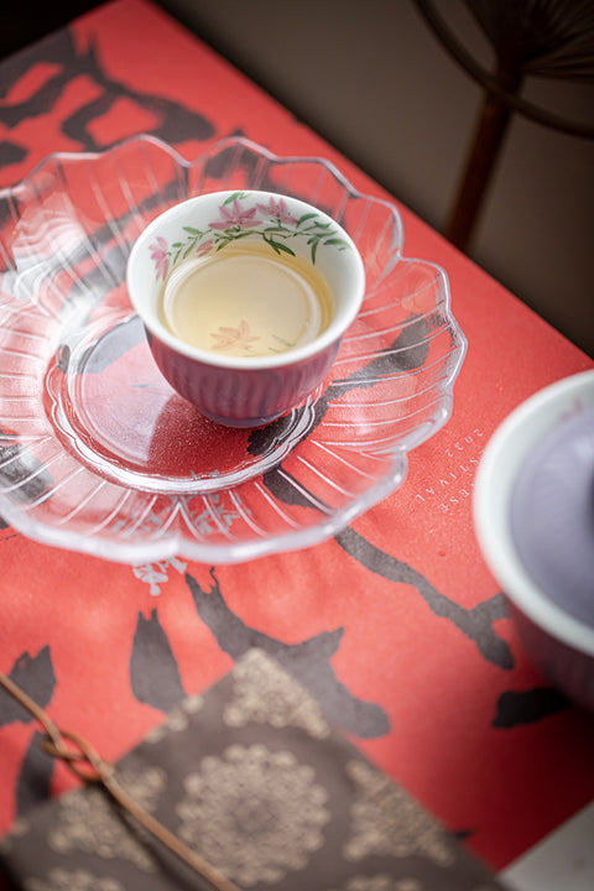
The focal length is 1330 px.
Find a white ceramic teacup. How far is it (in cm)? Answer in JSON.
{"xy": [219, 243], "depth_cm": 40.1}
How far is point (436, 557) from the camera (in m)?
0.386
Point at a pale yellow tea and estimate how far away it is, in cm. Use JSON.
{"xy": [246, 302], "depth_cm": 39.5}
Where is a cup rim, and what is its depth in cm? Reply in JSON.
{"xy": [250, 363], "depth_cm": 36.3}
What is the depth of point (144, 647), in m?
0.368
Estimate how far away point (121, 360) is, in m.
0.414
